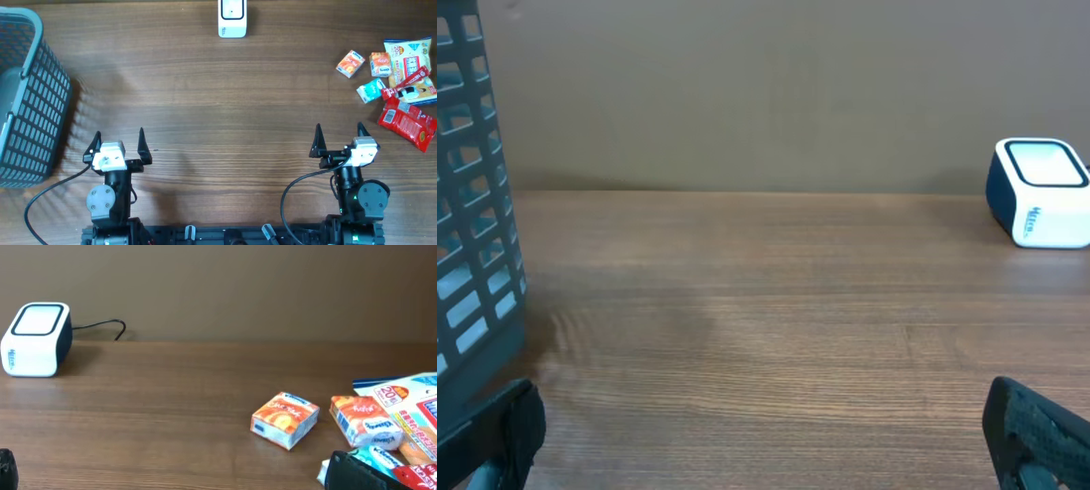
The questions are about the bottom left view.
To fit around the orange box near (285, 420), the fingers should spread 6.3 cm.
